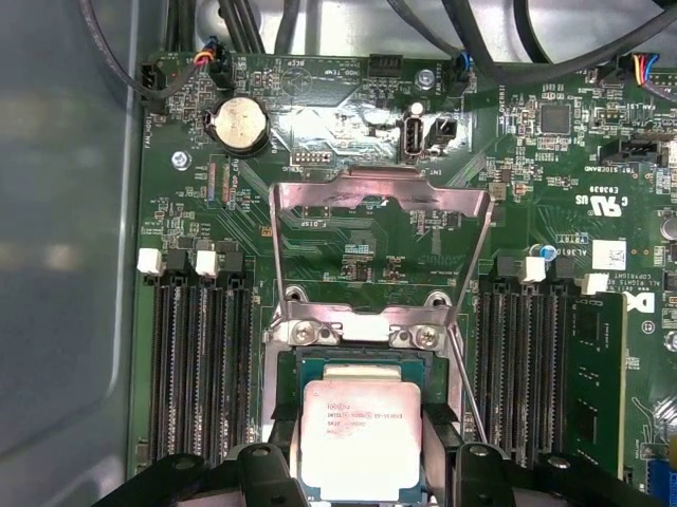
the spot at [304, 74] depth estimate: 17 cm
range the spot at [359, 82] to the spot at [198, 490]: 15 cm
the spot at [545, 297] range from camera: 16 cm
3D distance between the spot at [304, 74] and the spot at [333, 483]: 15 cm
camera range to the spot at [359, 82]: 17 cm
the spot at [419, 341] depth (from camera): 16 cm
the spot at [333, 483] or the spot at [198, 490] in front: the spot at [198, 490]
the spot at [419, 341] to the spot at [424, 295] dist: 2 cm
